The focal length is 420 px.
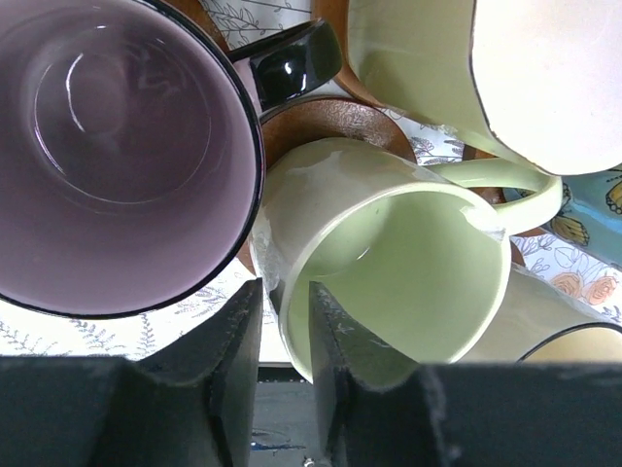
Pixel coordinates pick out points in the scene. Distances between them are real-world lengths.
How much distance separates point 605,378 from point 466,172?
150 millimetres

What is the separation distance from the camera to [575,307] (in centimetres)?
19.9

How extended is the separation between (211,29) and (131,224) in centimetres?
9.0

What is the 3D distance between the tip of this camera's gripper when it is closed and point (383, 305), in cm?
6.6

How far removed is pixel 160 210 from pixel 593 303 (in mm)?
338

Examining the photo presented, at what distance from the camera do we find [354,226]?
0.216 m

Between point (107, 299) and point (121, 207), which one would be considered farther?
point (121, 207)

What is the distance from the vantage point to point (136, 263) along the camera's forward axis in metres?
0.137

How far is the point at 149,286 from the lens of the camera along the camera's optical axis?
126 millimetres

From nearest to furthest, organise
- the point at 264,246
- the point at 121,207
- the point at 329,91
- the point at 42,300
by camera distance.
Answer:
the point at 42,300 → the point at 264,246 → the point at 121,207 → the point at 329,91

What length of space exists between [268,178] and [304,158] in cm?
2.1

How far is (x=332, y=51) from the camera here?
12.3 centimetres

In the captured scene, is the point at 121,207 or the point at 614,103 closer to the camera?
the point at 614,103

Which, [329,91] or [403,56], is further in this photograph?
[329,91]

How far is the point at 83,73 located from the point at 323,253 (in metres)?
0.135

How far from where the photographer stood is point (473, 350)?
197 mm

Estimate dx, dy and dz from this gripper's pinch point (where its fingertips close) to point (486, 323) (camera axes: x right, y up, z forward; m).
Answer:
(0.077, -0.014, 0.014)

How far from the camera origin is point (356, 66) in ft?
0.592

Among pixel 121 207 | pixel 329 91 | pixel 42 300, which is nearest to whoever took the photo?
pixel 42 300

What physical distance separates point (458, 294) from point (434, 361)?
2.9cm

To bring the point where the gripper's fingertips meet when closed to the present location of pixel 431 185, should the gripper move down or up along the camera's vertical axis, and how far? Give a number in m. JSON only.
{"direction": "up", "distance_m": 0.035}

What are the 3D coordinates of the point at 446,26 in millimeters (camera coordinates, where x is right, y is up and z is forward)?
(32, 49, 100)

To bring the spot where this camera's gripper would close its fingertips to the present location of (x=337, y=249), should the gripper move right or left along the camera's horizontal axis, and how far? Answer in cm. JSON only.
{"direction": "right", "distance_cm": 2.3}

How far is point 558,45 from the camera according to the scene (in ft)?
0.372

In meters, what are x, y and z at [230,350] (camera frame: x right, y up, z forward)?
(-0.016, -0.024, 0.084)

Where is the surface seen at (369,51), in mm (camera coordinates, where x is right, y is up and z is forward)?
(21, 67, 155)

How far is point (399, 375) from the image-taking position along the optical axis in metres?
0.071
